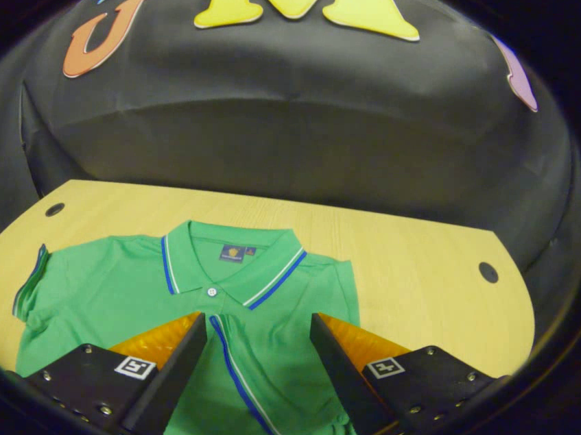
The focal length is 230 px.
Input: Give me the range from the camera to the green shirt at (119, 298).
(A) 4.7 cm
(B) 7.1 cm
(C) 16.0 cm
(D) 10.7 cm
Output: C
Input: What's the camera depth reading for the wooden table at (421, 292)?
(A) 12.5 cm
(B) 42.6 cm
(C) 23.1 cm
Output: C
Input: How far from the camera would you say pixel (269, 201) is?
(A) 37.3 cm
(B) 61.3 cm
(C) 100.6 cm
Output: A
Input: What's the depth of pixel (204, 111) in this frame?
(A) 43.0 cm
(B) 28.3 cm
(C) 65.4 cm
(D) 99.4 cm
Output: B
